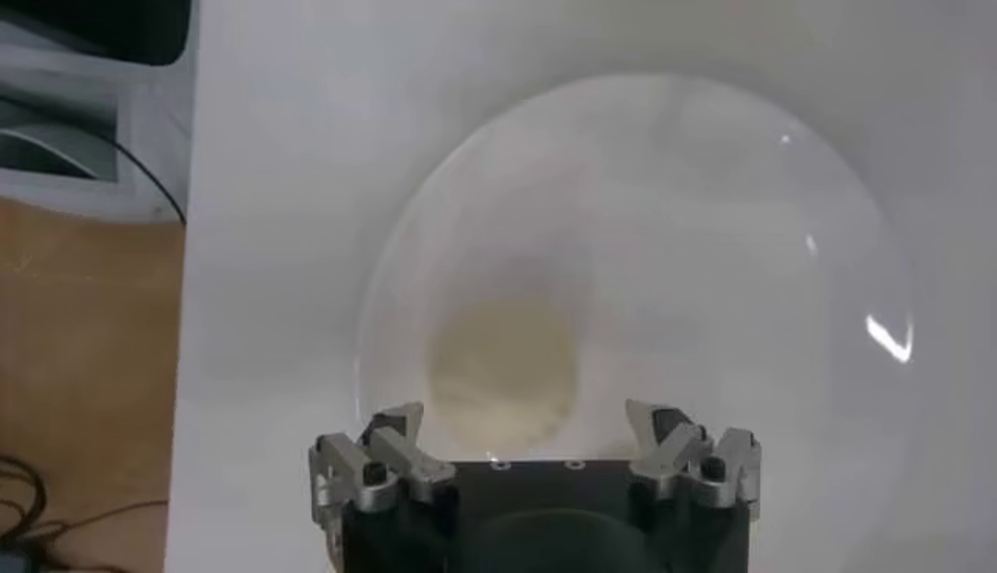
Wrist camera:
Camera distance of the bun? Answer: 26.3 cm
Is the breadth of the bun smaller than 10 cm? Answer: yes
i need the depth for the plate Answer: 29.3 cm
